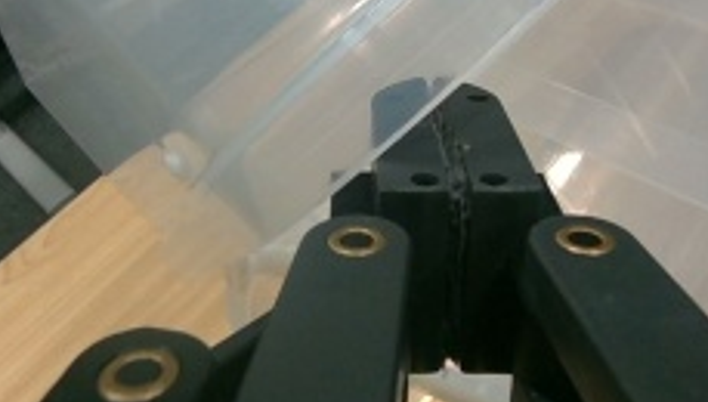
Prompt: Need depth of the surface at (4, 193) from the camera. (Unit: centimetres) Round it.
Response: 149 centimetres

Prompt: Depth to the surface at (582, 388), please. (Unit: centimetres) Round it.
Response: 7 centimetres

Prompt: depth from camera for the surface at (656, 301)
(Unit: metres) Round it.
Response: 0.07 metres

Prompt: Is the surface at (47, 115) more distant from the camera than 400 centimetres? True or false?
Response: false

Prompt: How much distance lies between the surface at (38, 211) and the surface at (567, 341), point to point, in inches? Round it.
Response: 60 inches

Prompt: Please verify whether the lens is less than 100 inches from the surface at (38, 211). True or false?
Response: true

